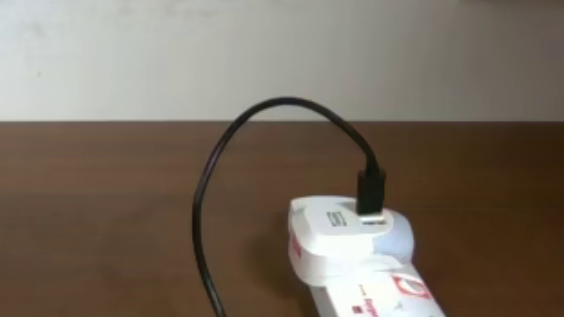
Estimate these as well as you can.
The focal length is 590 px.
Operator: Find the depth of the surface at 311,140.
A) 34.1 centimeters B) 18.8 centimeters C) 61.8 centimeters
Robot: C
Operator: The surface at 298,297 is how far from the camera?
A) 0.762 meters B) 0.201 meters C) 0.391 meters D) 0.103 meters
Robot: C
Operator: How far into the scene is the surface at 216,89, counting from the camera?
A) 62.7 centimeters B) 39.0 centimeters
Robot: A
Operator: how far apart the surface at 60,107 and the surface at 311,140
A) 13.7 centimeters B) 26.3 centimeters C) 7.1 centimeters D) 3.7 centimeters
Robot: B
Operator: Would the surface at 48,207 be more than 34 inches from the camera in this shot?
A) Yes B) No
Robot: B
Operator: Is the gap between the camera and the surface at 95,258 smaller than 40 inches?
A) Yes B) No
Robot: A
